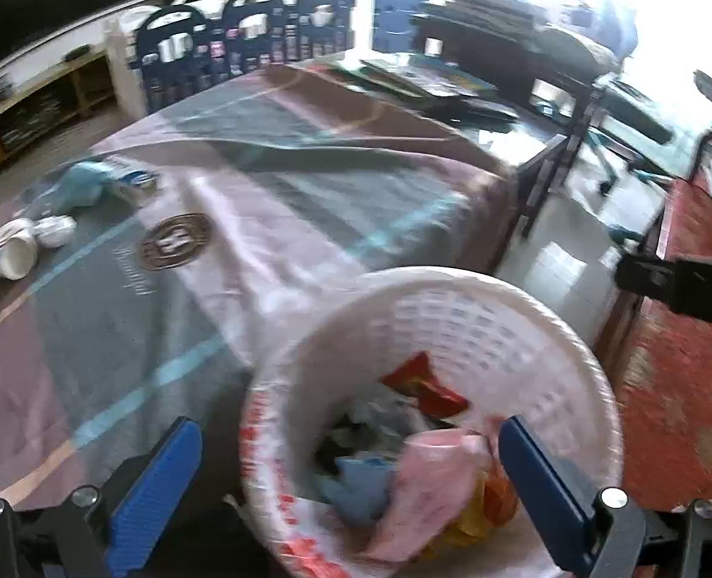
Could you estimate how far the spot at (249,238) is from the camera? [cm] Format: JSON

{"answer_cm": 34.4}

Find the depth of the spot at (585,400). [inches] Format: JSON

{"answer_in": 10.2}

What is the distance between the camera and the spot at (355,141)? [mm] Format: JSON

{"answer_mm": 462}

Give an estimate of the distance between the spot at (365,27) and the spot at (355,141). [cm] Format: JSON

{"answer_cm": 177.6}

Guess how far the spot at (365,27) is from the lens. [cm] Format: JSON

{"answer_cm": 170.2}

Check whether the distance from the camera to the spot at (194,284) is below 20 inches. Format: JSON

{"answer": true}

